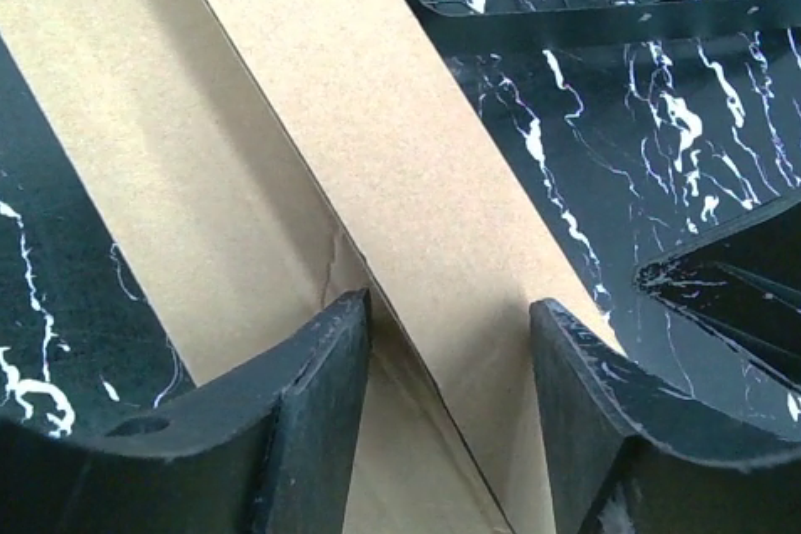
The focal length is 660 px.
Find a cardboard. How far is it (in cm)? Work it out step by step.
Location: (235, 49)
Endpoints: (144, 286), (465, 99)
Size in the image = √((465 - 144)² + (286 - 99)²) = 371 px
Actual size ≈ 8.4 cm
Depth = focal length · actual size / size in the image = 660 · 8.4 / 371 = 14.9 cm
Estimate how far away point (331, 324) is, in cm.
11.4
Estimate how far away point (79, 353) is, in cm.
28.8
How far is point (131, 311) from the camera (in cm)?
30.0
